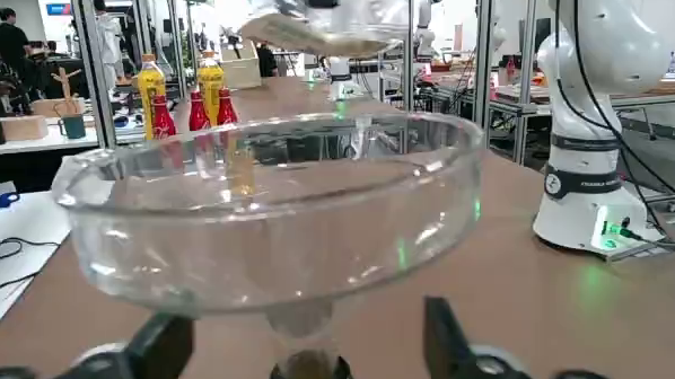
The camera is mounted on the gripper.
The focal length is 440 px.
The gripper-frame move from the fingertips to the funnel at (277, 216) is 0cm left, 5cm up and 6cm back.
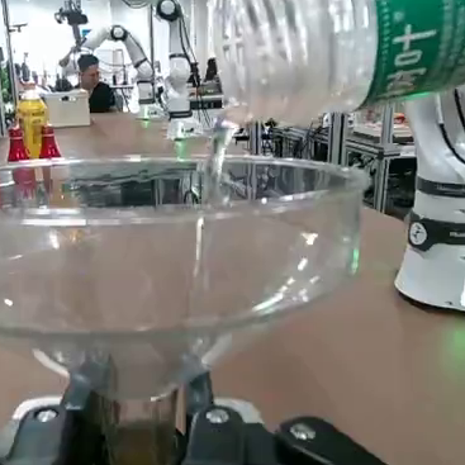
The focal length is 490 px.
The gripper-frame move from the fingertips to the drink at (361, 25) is 7cm right, 11cm up and 3cm forward.
